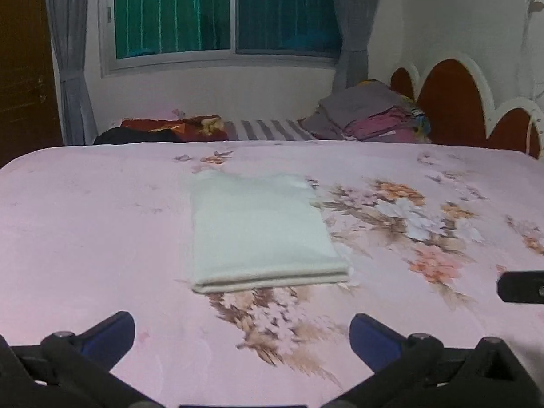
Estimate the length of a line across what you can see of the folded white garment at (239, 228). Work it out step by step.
Actual size ≈ 17.0 cm
Edge pixels: (192, 232), (323, 222)
Size in the image = √((323 − 192)² + (232 − 222)²) = 131 px
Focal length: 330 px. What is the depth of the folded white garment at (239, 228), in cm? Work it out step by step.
Depth = focal length × actual size ÷ size in the image = 330 × 17.0 ÷ 131 = 42.8 cm
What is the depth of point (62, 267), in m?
0.37
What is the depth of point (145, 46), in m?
1.81
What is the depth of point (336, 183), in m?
0.59
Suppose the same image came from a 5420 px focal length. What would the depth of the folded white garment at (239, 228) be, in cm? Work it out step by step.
Depth = focal length × actual size ÷ size in the image = 5420 × 17.0 ÷ 131 = 703.4 cm
